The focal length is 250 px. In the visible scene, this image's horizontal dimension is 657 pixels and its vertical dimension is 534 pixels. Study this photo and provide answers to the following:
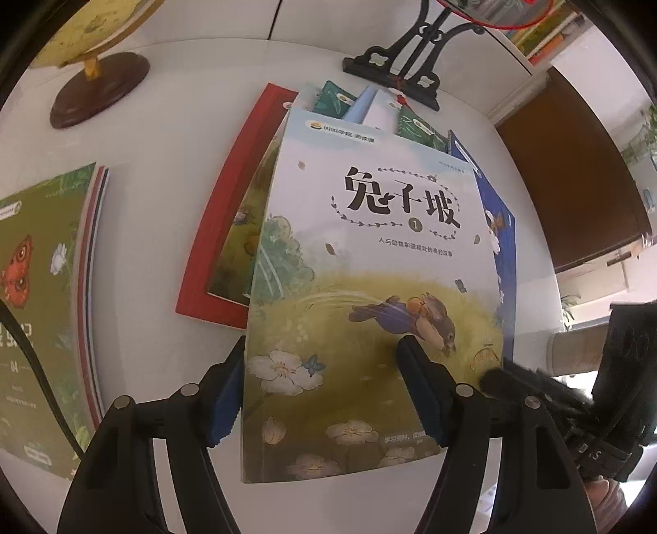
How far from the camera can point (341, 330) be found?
0.115m

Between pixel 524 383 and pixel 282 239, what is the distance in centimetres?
16.6

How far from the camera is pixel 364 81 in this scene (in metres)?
0.263

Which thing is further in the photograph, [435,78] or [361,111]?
[435,78]

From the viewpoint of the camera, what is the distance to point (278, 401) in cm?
9.6

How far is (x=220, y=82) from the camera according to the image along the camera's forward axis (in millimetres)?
188

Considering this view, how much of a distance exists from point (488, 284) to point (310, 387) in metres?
0.140

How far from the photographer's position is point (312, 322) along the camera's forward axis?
0.112m

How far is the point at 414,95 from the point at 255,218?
1.026 ft

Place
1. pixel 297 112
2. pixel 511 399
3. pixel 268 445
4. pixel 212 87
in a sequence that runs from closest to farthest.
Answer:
pixel 268 445, pixel 511 399, pixel 297 112, pixel 212 87

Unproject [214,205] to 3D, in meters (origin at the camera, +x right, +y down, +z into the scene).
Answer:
(-0.071, -0.044, 0.147)

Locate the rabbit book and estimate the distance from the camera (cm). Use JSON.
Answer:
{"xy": [370, 288], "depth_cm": 12.6}

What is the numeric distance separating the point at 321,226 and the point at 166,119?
0.587 ft

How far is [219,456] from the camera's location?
11.1cm

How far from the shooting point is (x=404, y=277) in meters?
0.134

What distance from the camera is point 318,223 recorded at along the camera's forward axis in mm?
129

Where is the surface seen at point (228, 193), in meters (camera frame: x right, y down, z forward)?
(-0.064, -0.053, 0.151)

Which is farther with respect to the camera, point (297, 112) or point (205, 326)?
point (297, 112)
